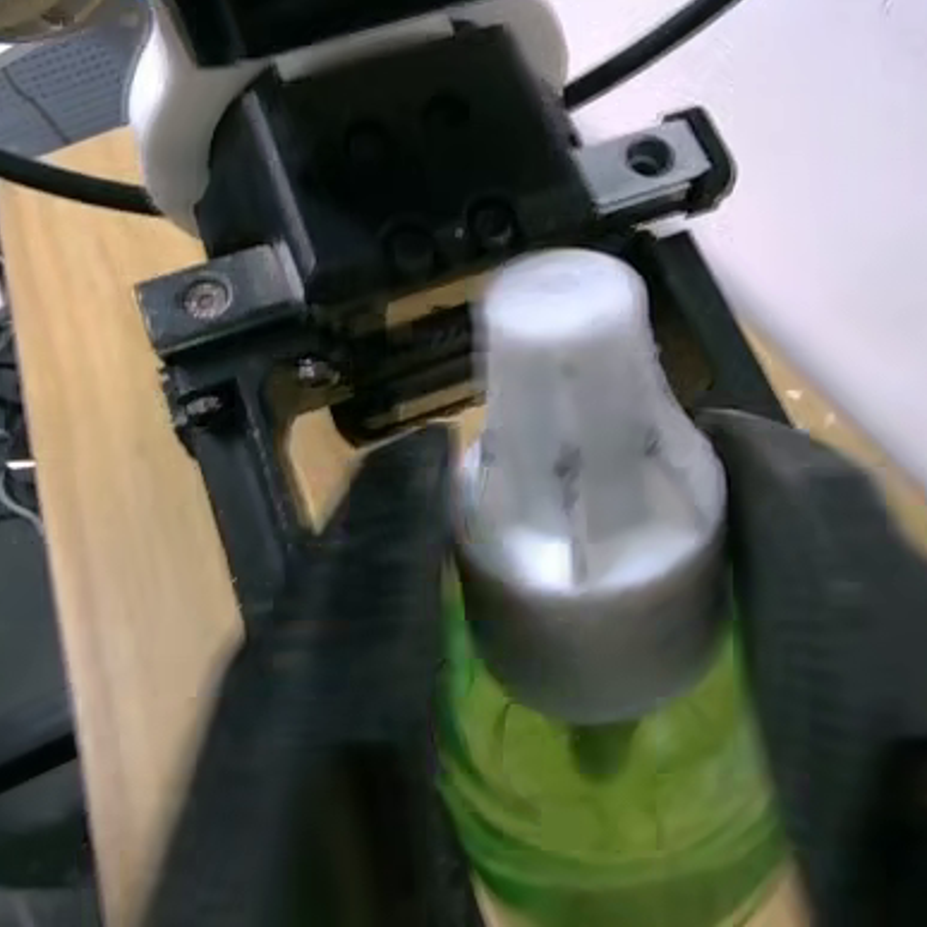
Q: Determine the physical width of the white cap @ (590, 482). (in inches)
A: Roughly 1 in
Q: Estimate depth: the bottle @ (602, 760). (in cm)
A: Roughly 9 cm
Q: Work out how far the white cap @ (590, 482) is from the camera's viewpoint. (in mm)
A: Roughly 80 mm
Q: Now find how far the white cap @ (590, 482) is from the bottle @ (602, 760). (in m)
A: Roughly 0.03 m
